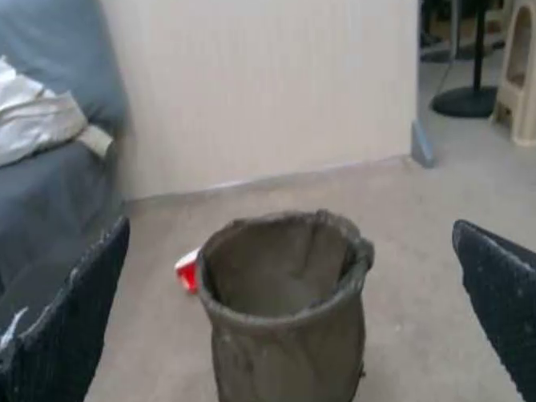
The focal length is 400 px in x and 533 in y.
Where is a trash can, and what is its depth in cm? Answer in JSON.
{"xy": [280, 276], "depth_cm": 70.3}
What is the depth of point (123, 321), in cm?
100.0
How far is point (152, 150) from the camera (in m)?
1.56
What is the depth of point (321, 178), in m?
1.52
